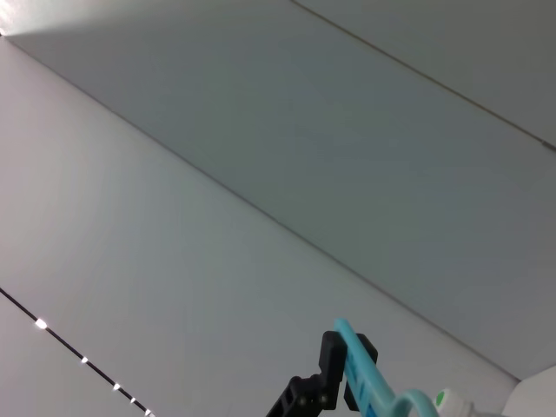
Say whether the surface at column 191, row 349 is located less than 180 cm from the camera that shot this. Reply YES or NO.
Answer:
YES
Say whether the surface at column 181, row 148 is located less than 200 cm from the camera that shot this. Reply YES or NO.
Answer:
YES
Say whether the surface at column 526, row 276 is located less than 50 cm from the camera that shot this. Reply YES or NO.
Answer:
NO
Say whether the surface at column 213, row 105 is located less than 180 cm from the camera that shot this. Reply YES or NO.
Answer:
YES
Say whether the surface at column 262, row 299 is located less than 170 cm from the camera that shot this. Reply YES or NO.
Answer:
YES
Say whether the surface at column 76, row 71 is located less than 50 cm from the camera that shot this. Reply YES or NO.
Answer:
NO
